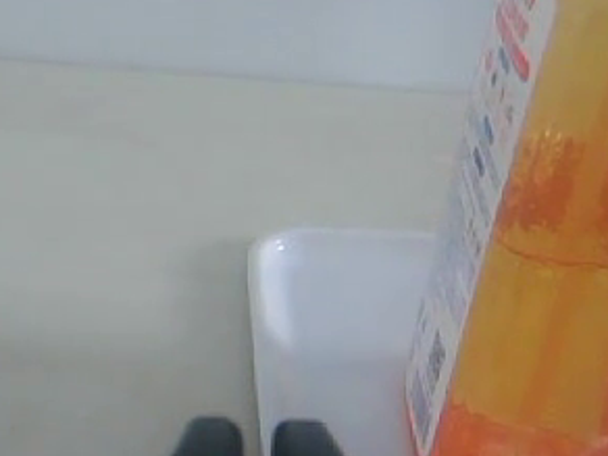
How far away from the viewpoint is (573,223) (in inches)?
11.96

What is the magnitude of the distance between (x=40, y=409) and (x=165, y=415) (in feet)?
0.16

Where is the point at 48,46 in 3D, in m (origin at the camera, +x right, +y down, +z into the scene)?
(-0.170, -0.121, 0.682)

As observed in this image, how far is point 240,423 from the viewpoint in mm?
397

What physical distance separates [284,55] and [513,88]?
403 millimetres

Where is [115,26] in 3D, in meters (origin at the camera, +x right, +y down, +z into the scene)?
(-0.124, -0.133, 0.677)

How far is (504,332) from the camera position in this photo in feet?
1.07

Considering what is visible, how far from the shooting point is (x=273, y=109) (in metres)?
0.66

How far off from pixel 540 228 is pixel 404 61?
41.2 centimetres

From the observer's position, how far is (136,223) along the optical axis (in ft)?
1.71

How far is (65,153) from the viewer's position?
22.81 inches

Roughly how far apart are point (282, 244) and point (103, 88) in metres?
0.22

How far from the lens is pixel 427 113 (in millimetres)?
682

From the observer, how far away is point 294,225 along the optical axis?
0.54 metres

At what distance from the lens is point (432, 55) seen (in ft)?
2.30

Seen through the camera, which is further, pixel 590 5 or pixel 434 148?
pixel 434 148

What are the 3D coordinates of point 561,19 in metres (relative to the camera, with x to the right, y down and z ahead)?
(0.069, -0.056, 0.280)

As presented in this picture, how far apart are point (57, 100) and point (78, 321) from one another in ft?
0.76

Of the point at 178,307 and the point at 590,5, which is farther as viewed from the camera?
the point at 178,307

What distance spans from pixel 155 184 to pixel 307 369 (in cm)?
17.4

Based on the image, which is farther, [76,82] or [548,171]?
[76,82]

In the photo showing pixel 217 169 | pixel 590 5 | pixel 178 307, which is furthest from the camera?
pixel 217 169

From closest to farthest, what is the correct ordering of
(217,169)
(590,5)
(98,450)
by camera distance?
(590,5)
(98,450)
(217,169)
